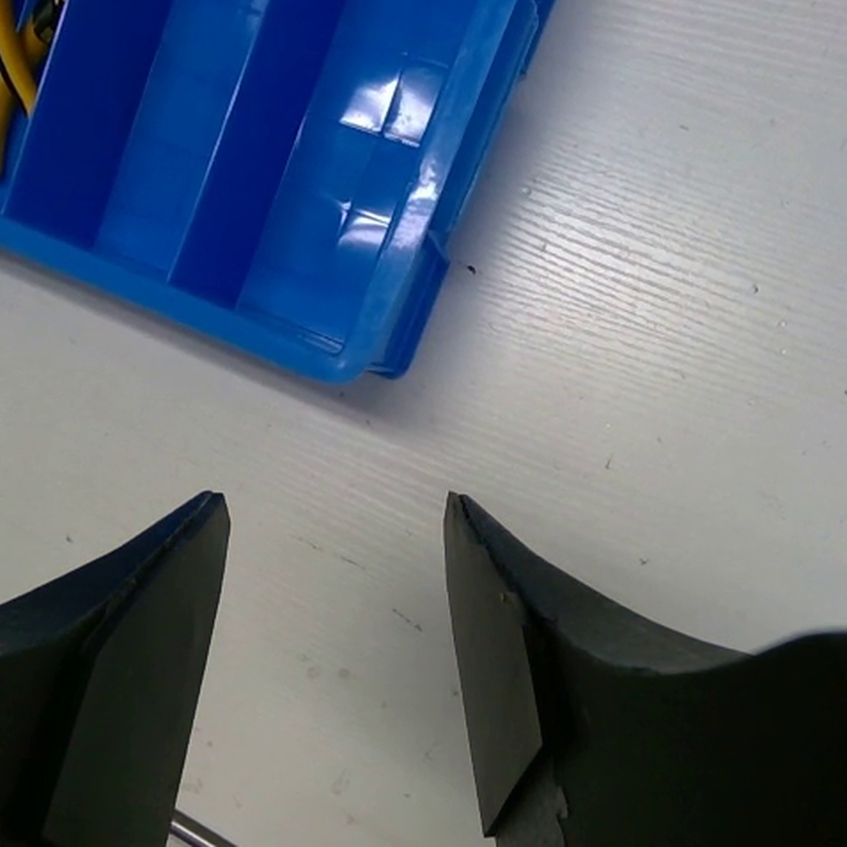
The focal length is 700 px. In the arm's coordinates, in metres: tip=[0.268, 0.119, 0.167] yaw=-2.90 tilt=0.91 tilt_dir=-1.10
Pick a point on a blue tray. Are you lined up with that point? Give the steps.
Blue tray: at (250, 165)
Spot straight below the gripper: (451, 466)
Offset right in the image ~ -0.078 m
Offset up in the image ~ 0.124 m
Image right, in the arm's axes = (cos(yaw), sin(yaw)) = (cos(-2.90), sin(-2.90)) = (-0.971, -0.239)
Image up, in the arm's axes = (-sin(yaw), cos(yaw)) = (0.239, -0.971)
Move = offset right * image right + offset up * image up = -0.078 * (-0.971, -0.239) + 0.124 * (0.239, -0.971) = (0.105, -0.102) m
Goal = tip + move = (0.268, 0.119) + (0.105, -0.102) = (0.373, 0.017) m
Length of the move = sqrt(0.105**2 + (-0.102)**2) = 0.146 m
Lined up (within 0.02 m)? 0.146 >= 0.02, so no
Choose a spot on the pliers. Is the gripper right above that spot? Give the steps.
Pliers: at (22, 50)
Spot straight below the gripper: (451, 466)
Offset right in the image ~ -0.199 m
Offset up in the image ~ 0.193 m
Image right, in the arm's axes = (cos(yaw), sin(yaw)) = (cos(-2.90), sin(-2.90)) = (-0.971, -0.239)
Image up, in the arm's axes = (-sin(yaw), cos(yaw)) = (0.239, -0.971)
Move = offset right * image right + offset up * image up = -0.199 * (-0.971, -0.239) + 0.193 * (0.239, -0.971) = (0.239, -0.140) m
Goal = tip + move = (0.268, 0.119) + (0.239, -0.140) = (0.507, -0.021) m
Length of the move = sqrt(0.239**2 + (-0.140)**2) = 0.277 m
Lined up (within 0.02 m)? 0.277 >= 0.02, so no
